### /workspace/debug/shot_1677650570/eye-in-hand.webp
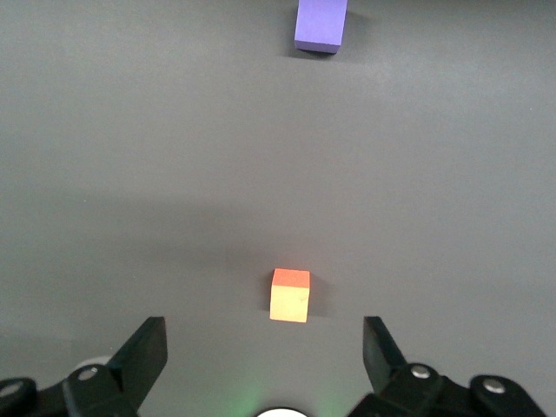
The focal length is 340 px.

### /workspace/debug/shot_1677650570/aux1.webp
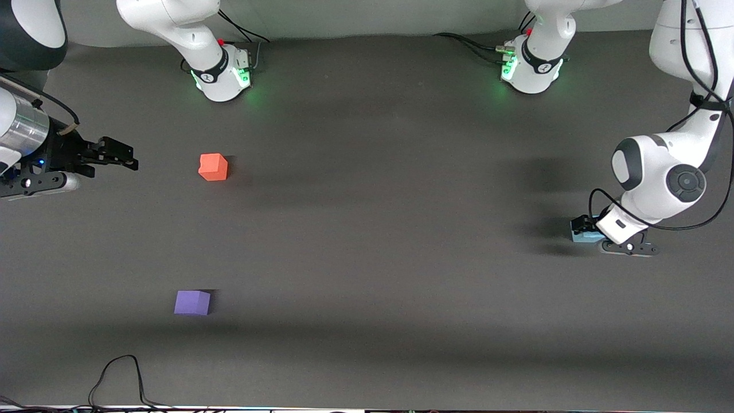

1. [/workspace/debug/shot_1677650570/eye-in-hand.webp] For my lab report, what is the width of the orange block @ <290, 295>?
6.0 cm
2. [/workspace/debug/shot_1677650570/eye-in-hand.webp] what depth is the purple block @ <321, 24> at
42.8 cm
